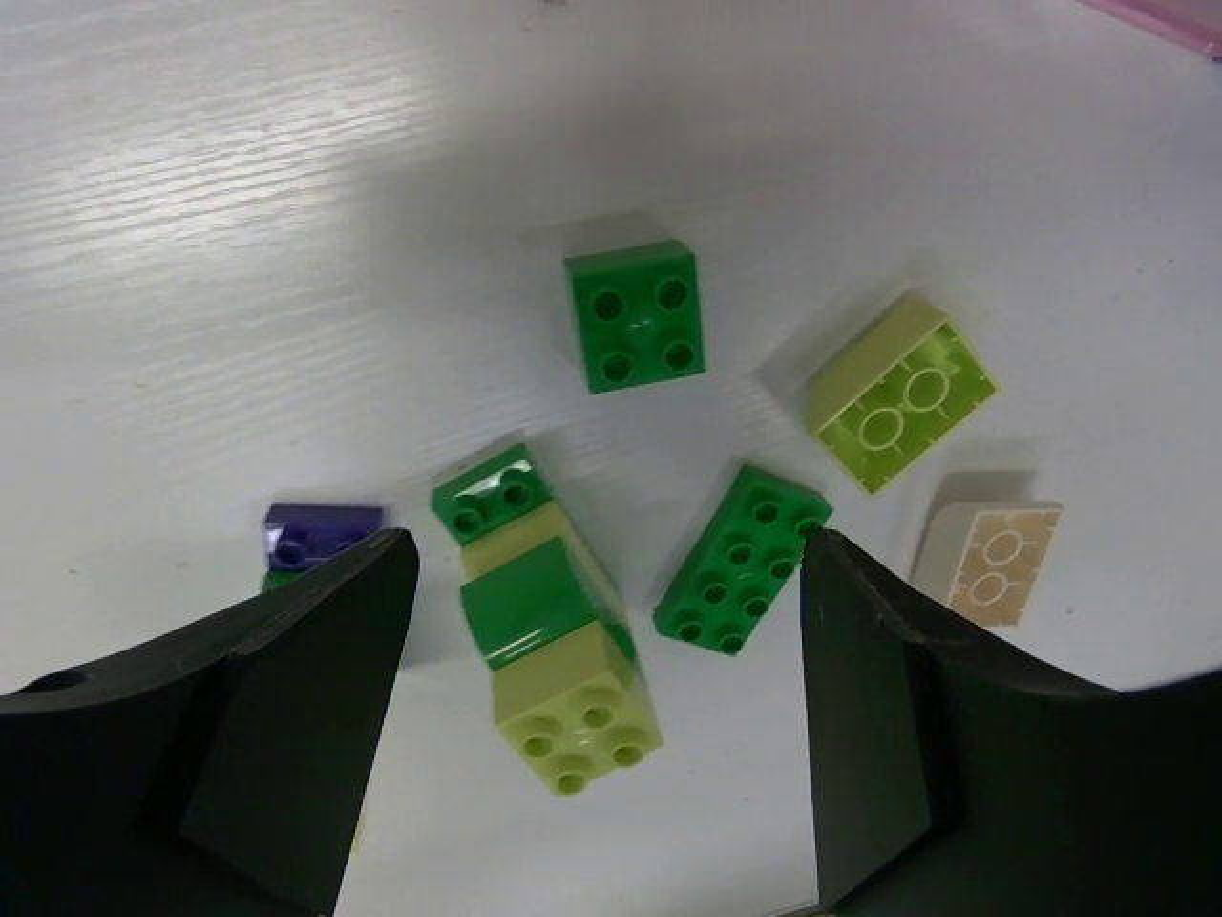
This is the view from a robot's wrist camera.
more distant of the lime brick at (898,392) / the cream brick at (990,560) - the cream brick
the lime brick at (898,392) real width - 1.8 inches
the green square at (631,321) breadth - 1.2 inches
